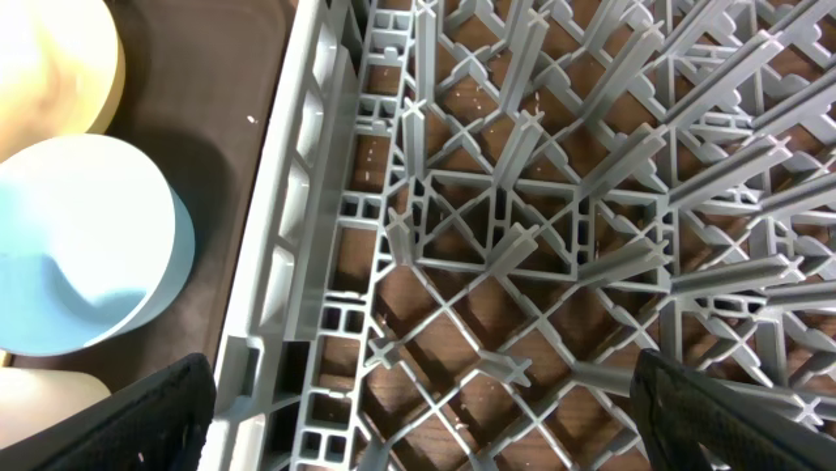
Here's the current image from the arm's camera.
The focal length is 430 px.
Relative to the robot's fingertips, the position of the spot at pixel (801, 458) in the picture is lower.
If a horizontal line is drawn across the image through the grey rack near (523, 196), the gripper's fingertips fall below it.
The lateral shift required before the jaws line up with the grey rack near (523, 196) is 67 millimeters right.
